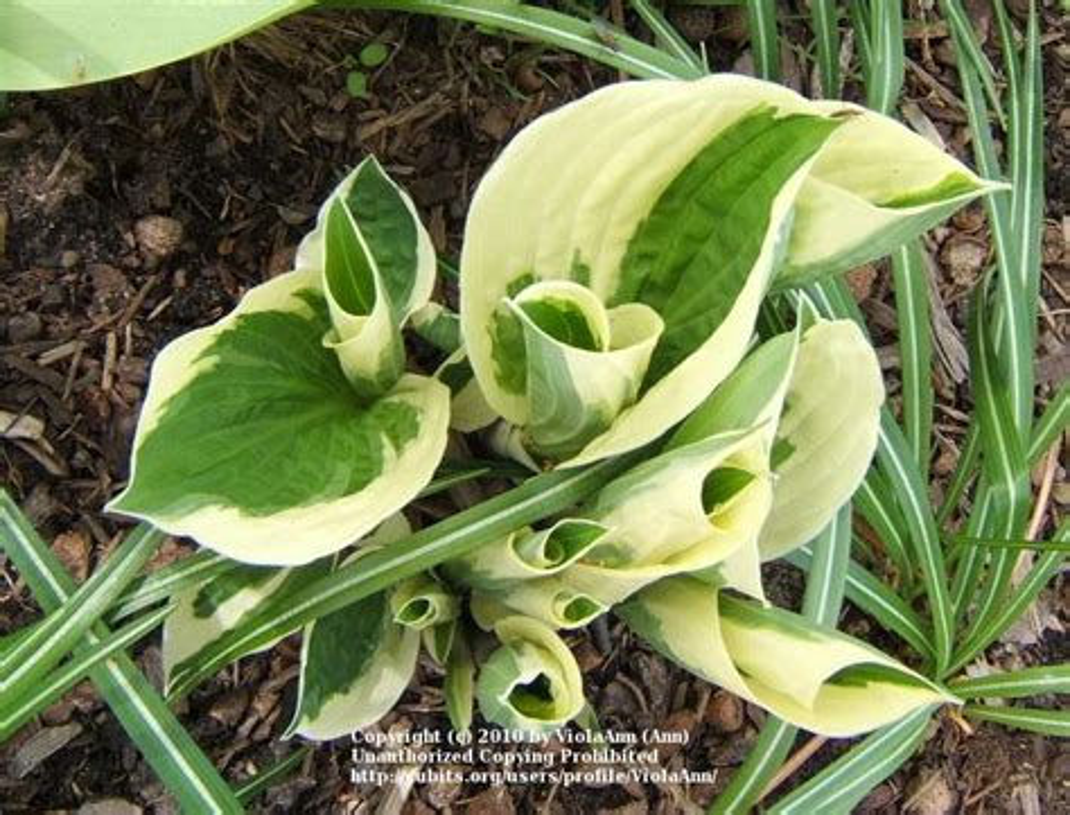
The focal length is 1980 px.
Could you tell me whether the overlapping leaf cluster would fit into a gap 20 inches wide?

Yes

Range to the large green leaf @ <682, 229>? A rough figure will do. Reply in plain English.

The camera is separated from the large green leaf @ <682, 229> by 23 inches.

